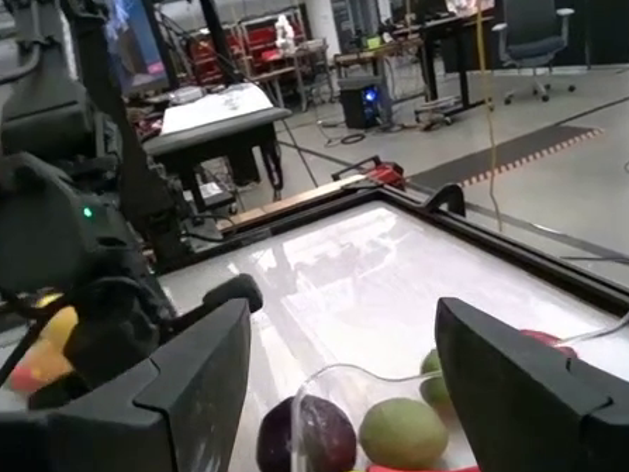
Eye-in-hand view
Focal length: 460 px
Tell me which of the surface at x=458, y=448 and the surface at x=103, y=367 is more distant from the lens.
the surface at x=458, y=448
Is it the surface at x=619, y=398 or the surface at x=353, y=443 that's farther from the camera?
the surface at x=353, y=443
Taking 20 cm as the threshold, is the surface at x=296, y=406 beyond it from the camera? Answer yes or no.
yes
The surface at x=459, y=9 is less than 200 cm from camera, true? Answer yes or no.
no
